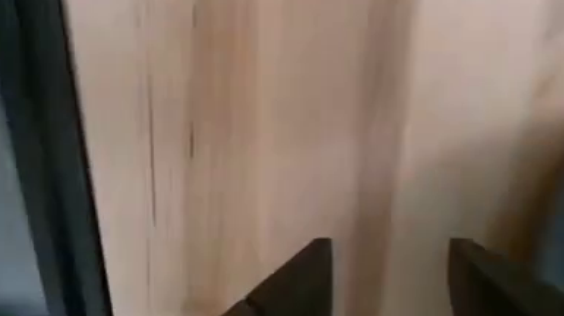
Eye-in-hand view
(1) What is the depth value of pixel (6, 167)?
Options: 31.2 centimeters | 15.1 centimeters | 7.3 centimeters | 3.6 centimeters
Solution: 15.1 centimeters
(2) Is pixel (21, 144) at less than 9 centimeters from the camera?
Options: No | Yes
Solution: No
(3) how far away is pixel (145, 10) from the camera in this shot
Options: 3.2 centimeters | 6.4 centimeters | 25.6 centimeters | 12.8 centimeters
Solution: 12.8 centimeters
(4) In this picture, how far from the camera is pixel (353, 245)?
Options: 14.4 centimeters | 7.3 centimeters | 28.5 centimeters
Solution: 14.4 centimeters
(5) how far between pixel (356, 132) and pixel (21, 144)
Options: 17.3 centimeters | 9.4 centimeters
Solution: 9.4 centimeters
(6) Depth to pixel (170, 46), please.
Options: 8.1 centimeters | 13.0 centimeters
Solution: 13.0 centimeters
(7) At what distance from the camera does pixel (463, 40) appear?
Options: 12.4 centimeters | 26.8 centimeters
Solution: 12.4 centimeters
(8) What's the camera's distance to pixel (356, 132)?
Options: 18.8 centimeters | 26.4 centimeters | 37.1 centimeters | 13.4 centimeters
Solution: 13.4 centimeters
